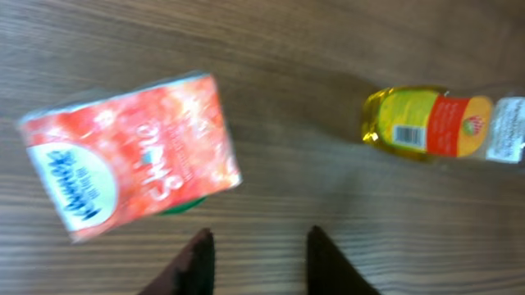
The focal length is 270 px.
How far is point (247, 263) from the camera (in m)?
0.26
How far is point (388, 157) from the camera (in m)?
0.29
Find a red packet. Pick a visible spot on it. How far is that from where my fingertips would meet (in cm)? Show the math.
Where the fingertips would meet: pixel (260, 242), depth ≈ 9.5 cm
Red packet: pixel (130, 151), depth ≈ 10.3 cm
Ahead = object depth - fingertip depth = 10.3 - 9.5 = 0.8 cm
Right of the fingertips ≈ -5.1 cm
Down from the fingertips ≈ -3.3 cm
Distance = √(ahead² + right² + down²) = √(0.8² + (-5.1)² + (-3.3)²) = 6.1 cm
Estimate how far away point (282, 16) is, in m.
0.23
